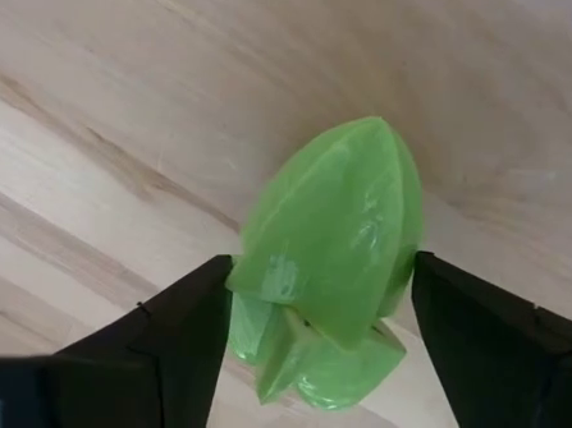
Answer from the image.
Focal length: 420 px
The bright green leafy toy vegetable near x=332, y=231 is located 0.7 in from the end effector's fingertips.
